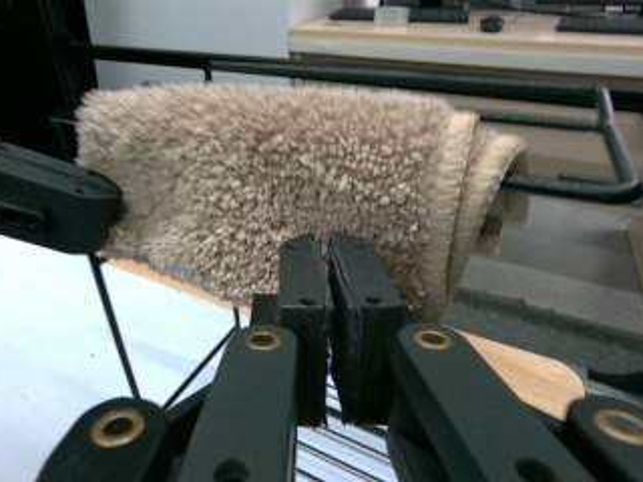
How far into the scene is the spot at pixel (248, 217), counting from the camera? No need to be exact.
6 inches
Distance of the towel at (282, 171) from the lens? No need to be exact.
6 inches
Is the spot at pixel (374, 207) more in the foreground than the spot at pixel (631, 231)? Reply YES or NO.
YES
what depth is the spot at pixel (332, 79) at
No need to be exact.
40 inches
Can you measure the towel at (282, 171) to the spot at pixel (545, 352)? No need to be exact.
52 inches
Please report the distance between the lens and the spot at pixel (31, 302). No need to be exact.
18 inches
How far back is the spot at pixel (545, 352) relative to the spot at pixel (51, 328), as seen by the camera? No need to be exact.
33 inches
